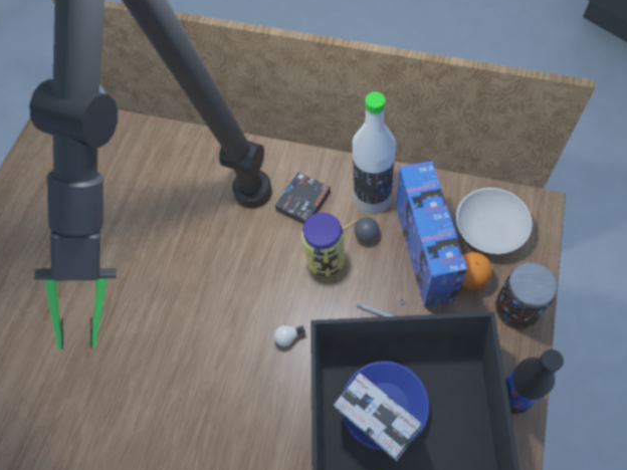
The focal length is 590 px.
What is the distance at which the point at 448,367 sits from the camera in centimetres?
102.1

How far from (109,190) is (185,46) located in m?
0.568

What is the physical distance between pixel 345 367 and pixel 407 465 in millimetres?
193

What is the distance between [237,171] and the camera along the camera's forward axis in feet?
3.663

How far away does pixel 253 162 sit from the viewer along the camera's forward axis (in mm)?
1080

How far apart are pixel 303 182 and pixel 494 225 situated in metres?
0.390

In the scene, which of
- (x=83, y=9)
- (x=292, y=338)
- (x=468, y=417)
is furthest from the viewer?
(x=292, y=338)

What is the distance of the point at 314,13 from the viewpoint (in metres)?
2.626

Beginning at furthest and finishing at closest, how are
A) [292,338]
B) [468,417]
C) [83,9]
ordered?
[292,338] → [468,417] → [83,9]

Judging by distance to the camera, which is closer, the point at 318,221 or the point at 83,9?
the point at 83,9

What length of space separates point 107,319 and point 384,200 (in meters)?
0.564

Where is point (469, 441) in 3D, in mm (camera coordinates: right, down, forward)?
(260, 343, 961)

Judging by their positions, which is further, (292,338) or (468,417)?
(292,338)

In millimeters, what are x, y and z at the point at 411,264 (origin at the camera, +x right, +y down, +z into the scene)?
(188, 57, 1120)

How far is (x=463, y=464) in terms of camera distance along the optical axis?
94.6cm

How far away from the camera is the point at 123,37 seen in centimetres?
141.2

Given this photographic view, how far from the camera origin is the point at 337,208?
46.85 inches

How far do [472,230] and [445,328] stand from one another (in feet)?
0.790

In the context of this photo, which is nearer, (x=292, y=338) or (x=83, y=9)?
(x=83, y=9)

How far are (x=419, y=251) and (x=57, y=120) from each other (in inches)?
23.95

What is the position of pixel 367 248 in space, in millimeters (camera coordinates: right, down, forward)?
(105, 27, 1143)

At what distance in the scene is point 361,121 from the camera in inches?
56.63

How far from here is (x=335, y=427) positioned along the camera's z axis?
0.990 m
